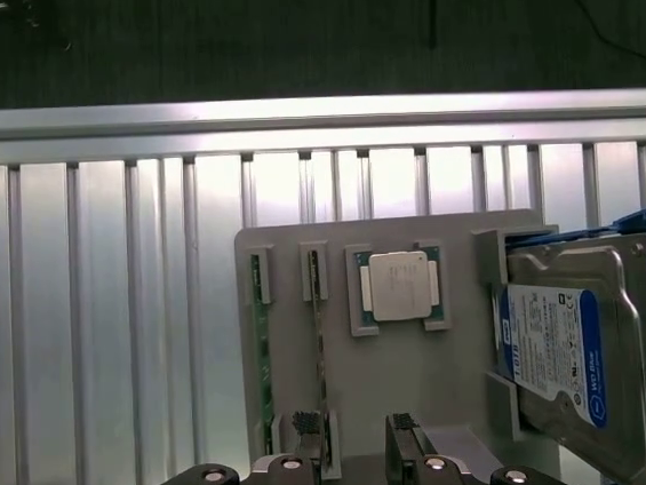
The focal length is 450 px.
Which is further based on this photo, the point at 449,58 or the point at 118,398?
the point at 449,58

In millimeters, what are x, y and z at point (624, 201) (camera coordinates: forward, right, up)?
(312, 213, 29)

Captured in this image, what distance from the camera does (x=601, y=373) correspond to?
180 mm

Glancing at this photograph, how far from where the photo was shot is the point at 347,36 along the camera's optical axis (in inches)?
46.97

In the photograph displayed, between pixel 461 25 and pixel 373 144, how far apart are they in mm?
1079

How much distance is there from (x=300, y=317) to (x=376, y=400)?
0.246ft

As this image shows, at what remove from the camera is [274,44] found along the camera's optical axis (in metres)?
1.187

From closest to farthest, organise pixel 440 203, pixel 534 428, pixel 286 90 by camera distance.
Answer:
pixel 534 428
pixel 440 203
pixel 286 90

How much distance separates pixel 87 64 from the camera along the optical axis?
3.846 feet

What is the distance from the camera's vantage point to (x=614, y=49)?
120.9cm

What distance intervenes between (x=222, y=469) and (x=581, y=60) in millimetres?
1425

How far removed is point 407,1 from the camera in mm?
1206

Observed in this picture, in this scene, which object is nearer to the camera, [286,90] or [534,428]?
[534,428]

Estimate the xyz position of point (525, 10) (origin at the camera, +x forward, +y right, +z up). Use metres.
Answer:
(1.214, 0.546, 0.624)

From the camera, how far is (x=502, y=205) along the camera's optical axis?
311 mm

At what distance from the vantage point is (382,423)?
292 mm

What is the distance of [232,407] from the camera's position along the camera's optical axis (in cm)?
29.8

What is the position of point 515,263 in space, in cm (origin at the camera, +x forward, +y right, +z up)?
(25.6, 11.1, -1.2)

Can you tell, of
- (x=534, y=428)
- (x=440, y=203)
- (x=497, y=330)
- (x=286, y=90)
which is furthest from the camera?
(x=286, y=90)

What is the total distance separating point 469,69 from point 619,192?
3.255 ft

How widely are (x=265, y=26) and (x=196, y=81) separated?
23.2cm

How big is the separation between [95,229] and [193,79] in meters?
0.974

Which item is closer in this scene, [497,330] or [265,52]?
[497,330]
